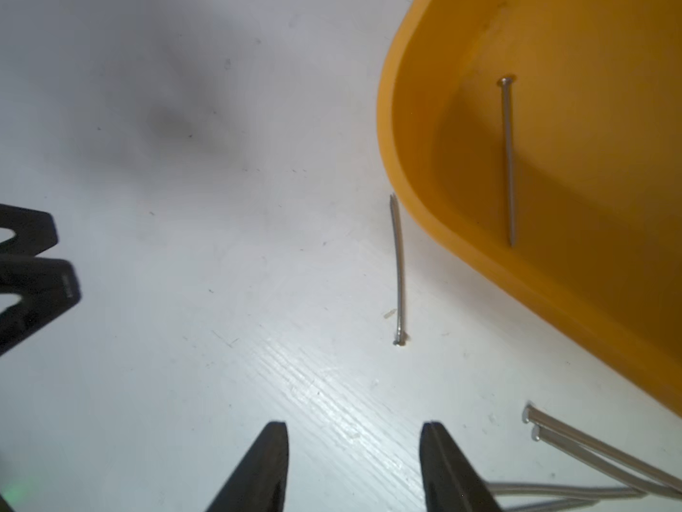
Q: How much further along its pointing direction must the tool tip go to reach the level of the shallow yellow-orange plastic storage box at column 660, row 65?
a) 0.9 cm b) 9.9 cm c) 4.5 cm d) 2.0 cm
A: b) 9.9 cm
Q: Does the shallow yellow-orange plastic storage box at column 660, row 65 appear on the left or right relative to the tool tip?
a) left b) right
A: b) right
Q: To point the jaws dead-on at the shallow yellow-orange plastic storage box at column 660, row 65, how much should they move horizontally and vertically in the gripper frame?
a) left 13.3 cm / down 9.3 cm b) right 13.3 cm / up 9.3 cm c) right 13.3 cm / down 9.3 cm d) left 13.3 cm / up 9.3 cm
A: b) right 13.3 cm / up 9.3 cm
